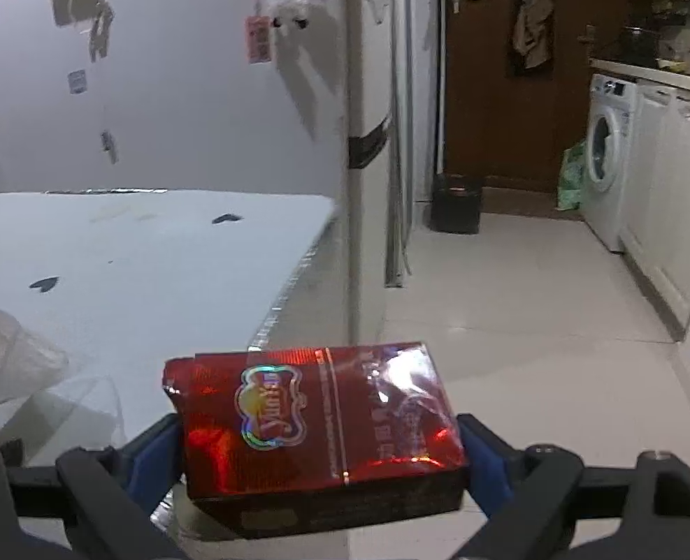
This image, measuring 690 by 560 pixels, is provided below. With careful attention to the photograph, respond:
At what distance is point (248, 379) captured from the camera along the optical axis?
0.131 meters

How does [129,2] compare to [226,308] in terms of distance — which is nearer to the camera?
[226,308]

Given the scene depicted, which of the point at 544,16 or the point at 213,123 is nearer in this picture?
the point at 213,123

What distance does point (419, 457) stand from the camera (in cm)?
11.8

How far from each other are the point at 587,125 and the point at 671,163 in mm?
1215

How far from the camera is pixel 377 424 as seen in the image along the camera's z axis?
124mm

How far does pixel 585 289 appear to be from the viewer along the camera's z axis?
2.004m

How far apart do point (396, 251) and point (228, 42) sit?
1106 millimetres

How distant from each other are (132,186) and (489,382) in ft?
3.721

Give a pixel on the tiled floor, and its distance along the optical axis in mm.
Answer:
(521, 312), 1834 mm

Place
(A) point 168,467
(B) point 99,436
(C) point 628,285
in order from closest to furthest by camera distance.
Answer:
(A) point 168,467 < (B) point 99,436 < (C) point 628,285

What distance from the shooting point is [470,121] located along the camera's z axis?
2.954 meters

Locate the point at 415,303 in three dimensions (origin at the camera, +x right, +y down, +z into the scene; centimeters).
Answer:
(26.0, 8.6, 190.9)

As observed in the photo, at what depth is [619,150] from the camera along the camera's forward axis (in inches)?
84.54

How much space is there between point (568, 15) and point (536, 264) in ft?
5.261

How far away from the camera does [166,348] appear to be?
0.309 m

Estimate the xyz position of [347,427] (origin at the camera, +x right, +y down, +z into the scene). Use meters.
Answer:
(0.001, 0.036, 0.123)

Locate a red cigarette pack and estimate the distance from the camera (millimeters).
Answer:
(319, 425), 123 millimeters

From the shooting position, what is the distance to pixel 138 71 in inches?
42.50
